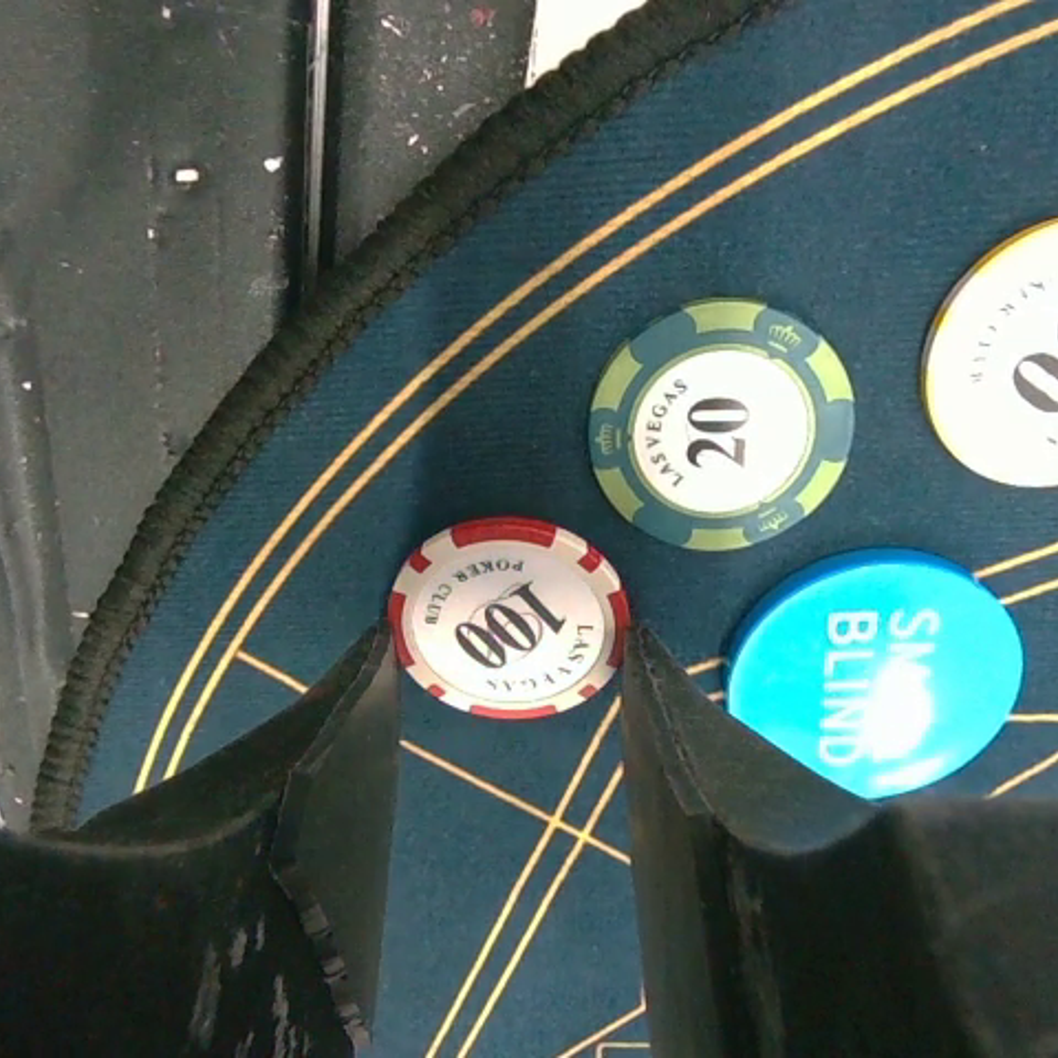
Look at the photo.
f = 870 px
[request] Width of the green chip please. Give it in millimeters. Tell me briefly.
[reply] 40 millimetres, roughly.
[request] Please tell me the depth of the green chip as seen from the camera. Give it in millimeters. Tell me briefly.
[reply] 130 millimetres from the camera.
